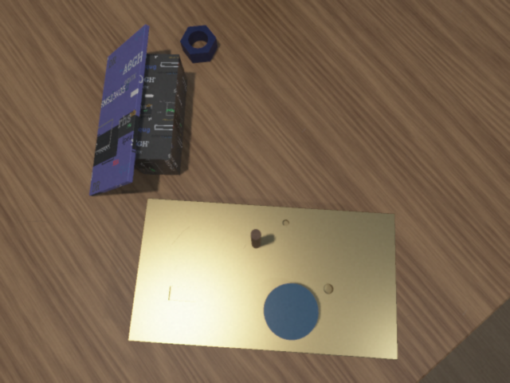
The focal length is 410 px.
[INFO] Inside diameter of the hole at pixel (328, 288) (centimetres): 0.8 cm
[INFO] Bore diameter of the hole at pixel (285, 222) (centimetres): 0.5 cm
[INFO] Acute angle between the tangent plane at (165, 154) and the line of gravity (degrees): 90°
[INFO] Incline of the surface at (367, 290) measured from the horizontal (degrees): 0°
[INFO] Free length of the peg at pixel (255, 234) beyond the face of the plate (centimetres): 4.9 cm
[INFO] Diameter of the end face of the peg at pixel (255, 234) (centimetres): 0.7 cm
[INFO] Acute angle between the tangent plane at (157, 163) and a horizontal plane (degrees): 90°
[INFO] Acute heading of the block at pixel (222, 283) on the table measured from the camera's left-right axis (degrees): 4°
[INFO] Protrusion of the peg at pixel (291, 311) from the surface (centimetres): 1.8 cm
